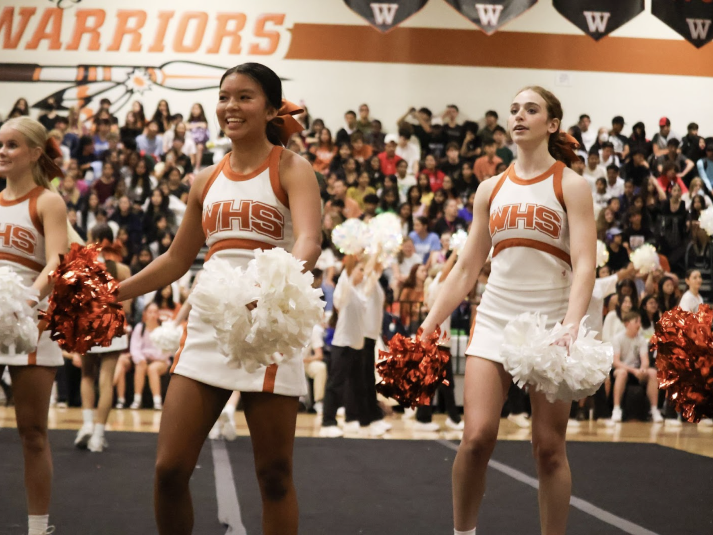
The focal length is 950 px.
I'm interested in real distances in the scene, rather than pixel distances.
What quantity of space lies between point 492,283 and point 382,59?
1387cm

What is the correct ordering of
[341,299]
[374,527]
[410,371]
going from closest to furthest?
[410,371] → [374,527] → [341,299]

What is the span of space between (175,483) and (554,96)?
186cm

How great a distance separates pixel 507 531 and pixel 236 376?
2.19 meters

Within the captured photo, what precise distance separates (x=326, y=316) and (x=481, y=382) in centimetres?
705

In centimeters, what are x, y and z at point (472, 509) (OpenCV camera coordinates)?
(39, 81, 319)

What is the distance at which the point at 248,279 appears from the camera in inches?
91.3

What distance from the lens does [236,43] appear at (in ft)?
54.3

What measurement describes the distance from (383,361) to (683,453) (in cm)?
509

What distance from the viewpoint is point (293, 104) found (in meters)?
2.97

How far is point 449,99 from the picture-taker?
16763mm

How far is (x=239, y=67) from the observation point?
2.75 metres

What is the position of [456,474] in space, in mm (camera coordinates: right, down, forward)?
(337, 697, 3207)

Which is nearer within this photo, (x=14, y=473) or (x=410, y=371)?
(x=410, y=371)

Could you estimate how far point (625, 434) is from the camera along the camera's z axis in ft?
29.3

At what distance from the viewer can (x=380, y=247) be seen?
8.41 metres

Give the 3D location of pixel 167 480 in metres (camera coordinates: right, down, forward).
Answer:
(-0.52, 0.58, 2.59)

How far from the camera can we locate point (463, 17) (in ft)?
54.9

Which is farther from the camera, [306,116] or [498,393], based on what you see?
[306,116]

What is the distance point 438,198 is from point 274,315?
10.8 meters

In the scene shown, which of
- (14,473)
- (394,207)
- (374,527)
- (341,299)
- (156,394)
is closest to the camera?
(374,527)

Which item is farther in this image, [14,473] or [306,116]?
[306,116]

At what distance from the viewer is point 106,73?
1624 cm
